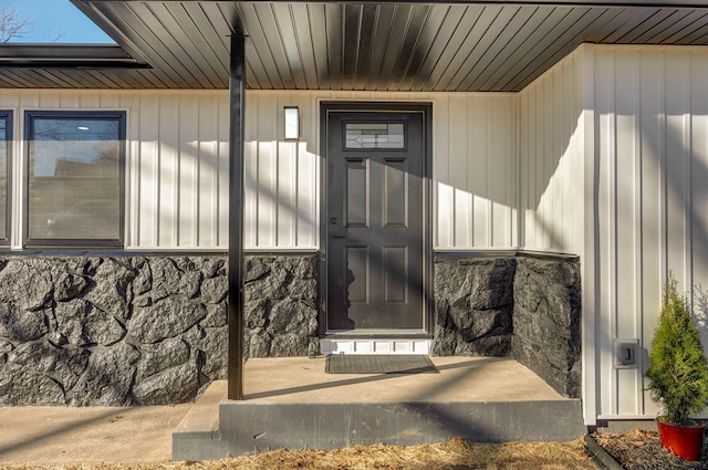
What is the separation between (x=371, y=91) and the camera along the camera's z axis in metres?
3.71

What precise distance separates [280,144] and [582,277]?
8.22ft

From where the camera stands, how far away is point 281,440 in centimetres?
264

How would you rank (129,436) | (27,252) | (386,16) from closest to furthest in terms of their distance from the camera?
(386,16)
(129,436)
(27,252)

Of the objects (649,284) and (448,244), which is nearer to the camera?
(649,284)

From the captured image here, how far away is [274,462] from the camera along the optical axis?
99.0 inches

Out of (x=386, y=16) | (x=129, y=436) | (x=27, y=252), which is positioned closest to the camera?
(x=386, y=16)

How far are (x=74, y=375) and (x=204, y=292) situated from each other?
3.90 feet

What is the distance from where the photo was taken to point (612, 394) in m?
2.75

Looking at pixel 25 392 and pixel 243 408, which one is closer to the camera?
pixel 243 408

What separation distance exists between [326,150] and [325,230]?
0.69 m

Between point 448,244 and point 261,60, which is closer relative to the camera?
point 261,60

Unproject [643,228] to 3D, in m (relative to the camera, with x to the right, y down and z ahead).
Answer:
(1.85, -0.04, 2.79)

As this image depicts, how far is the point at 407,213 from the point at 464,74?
3.95 ft

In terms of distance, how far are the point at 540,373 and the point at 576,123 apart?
68.7 inches

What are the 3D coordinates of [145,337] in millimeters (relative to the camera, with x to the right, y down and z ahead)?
(-1682, 830, 3512)

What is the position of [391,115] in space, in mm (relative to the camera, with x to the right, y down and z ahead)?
(324, -1046, 3812)

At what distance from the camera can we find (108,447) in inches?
110

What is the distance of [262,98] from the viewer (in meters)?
3.73

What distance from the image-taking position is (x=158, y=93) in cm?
368

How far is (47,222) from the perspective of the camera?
3.60 metres

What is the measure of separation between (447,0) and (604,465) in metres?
2.70

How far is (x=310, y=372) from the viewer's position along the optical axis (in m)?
3.23
